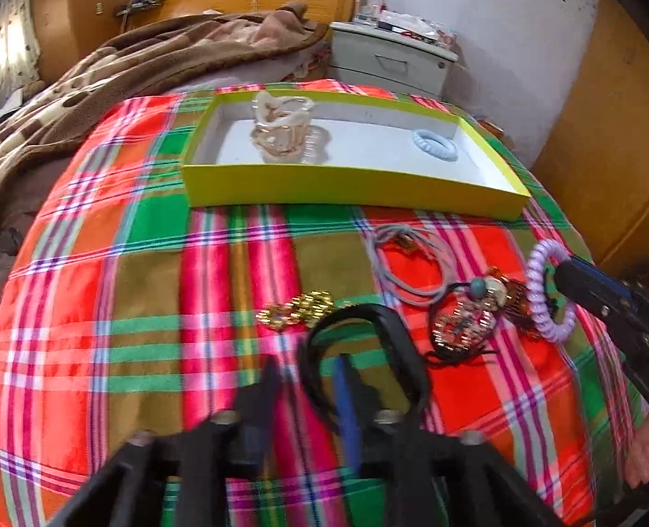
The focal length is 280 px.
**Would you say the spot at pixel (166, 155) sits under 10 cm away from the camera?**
no

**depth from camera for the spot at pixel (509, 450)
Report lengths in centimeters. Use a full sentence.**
Along the camera's viewing axis, the spot at pixel (509, 450) is 10.2 cm out.

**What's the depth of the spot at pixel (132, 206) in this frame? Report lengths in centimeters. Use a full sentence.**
The camera is separated from the spot at pixel (132, 206) by 17.1 cm.

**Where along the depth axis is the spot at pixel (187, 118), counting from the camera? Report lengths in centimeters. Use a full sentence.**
Seen from the camera, the spot at pixel (187, 118) lies at a depth of 25.9 cm.

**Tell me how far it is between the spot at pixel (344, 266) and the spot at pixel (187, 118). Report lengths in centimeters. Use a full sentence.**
The distance of the spot at pixel (344, 266) from the spot at pixel (187, 118) is about 25.2 cm.

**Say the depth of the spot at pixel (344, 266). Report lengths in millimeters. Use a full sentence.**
From the viewpoint of this photo, the spot at pixel (344, 266) is 161 mm away.

